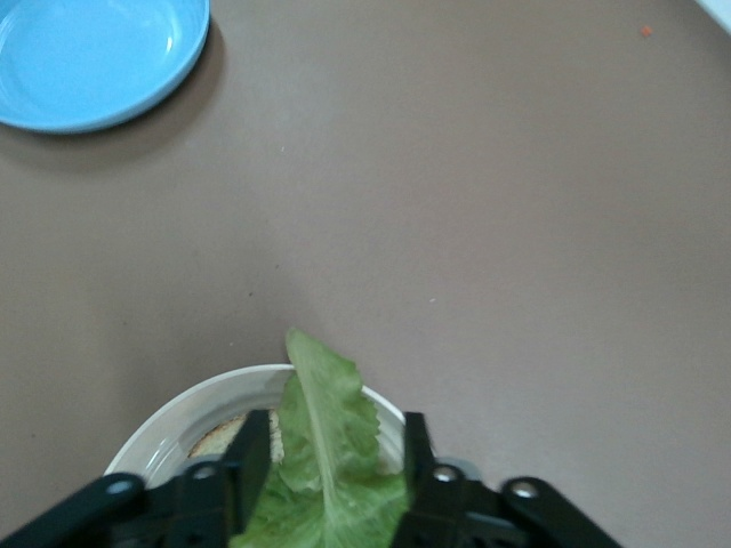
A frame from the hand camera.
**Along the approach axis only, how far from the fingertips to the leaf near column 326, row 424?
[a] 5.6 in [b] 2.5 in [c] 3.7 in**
b

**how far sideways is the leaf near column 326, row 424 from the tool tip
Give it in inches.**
0.4 in to the left

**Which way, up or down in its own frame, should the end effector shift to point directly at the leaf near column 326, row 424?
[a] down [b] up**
a

